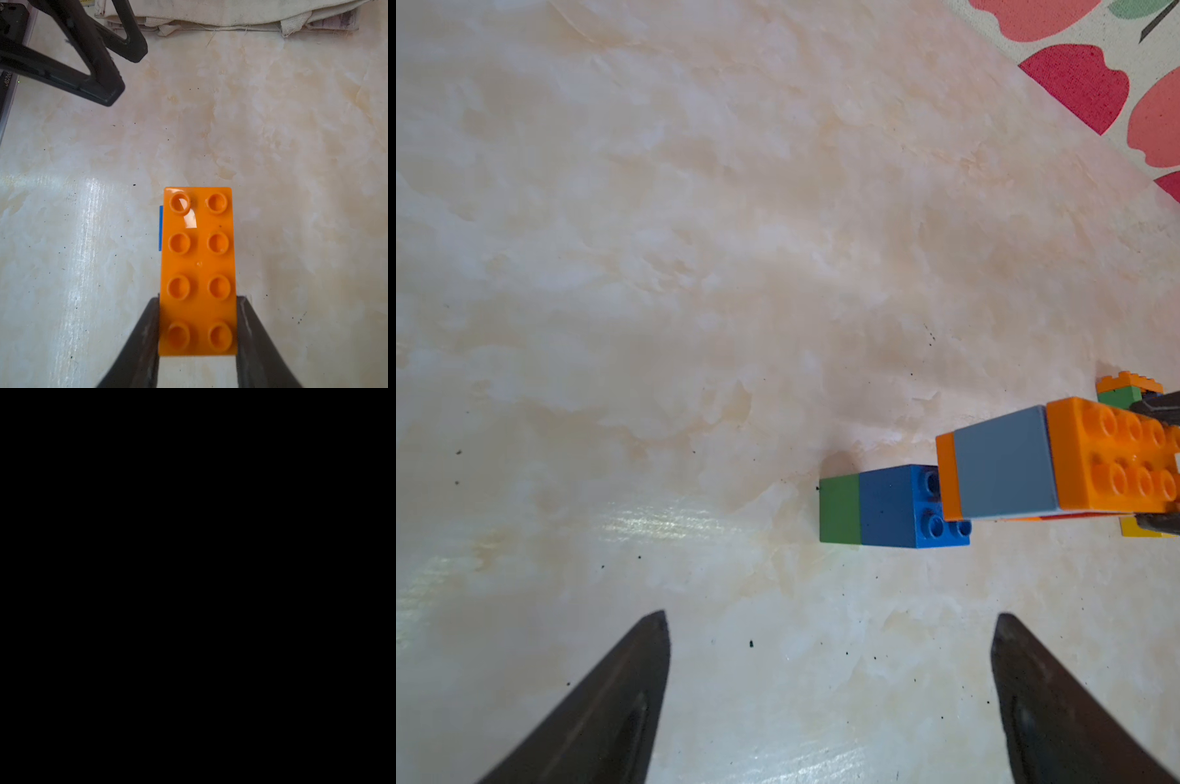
Which of pixel (1151, 233) and the light blue brick at pixel (1002, 470) is at the front, depth-wise?
The light blue brick at pixel (1002, 470).
distance camera pixel (810, 69)
Use cm.
31.8 centimeters.
If I drew a straight line from pixel (810, 69) to the light blue brick at pixel (1002, 470), how long would it be? Use cm.
30.7 centimeters.
Tell me if pixel (640, 692) is farther away than pixel (634, 166). Write 1 for yes and 0 for no.
0
How far is it from pixel (640, 692) over to pixel (1151, 233)? Use cm.
75.8 centimeters.
